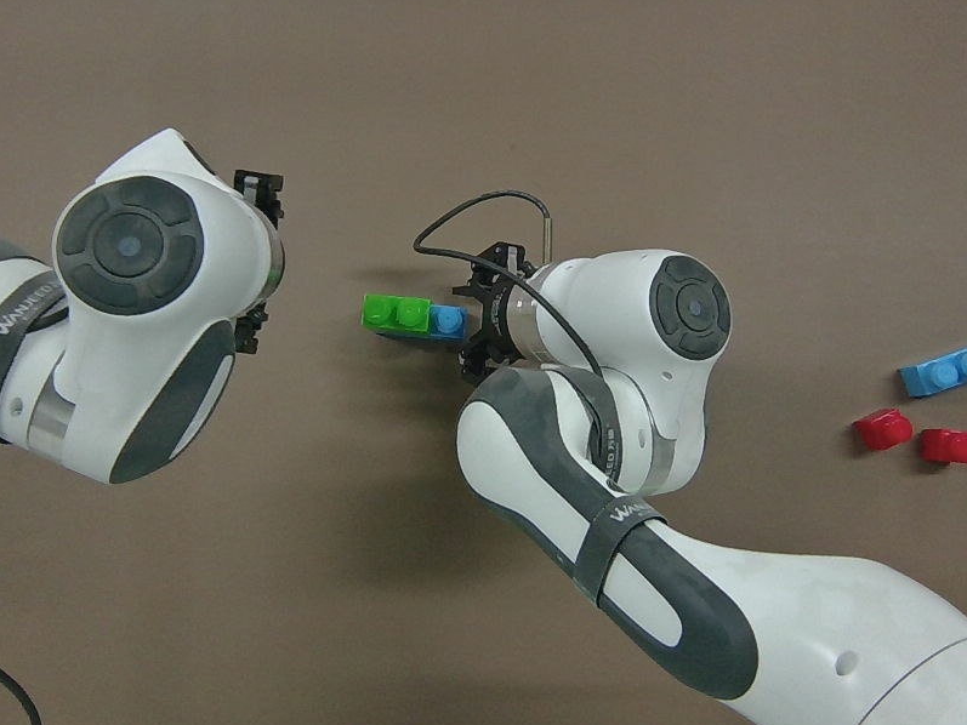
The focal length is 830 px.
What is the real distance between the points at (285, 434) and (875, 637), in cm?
60.3
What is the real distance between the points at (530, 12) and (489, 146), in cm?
15.3
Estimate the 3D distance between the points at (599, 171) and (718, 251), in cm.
15.0
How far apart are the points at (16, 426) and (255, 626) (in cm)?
45.5
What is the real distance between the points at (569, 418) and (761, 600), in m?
0.161
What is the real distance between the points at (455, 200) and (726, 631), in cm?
56.3
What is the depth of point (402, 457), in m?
0.844
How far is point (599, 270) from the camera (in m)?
0.575
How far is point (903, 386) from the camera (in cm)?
84.7
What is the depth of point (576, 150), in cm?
88.1
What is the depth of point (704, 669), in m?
0.416
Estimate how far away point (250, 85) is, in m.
0.888
